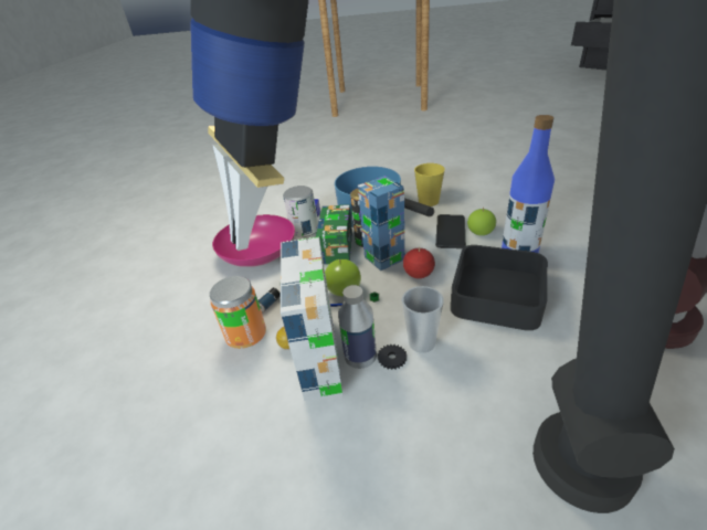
Give the depth of the box at 382,221 relative to the camera.
Answer: I'd estimate 83.6 cm.
For the spot at 588,308 and the spot at 662,77, whose distance to the camera is larger?
Answer: The spot at 588,308 sits farther back.
Estimate the camera's range to the gear at 392,361.
Answer: Looks like 69.7 cm.
The bowl at 259,244 vs the spot at 632,151, which is nearer the lens?
Answer: The spot at 632,151 sits closer.
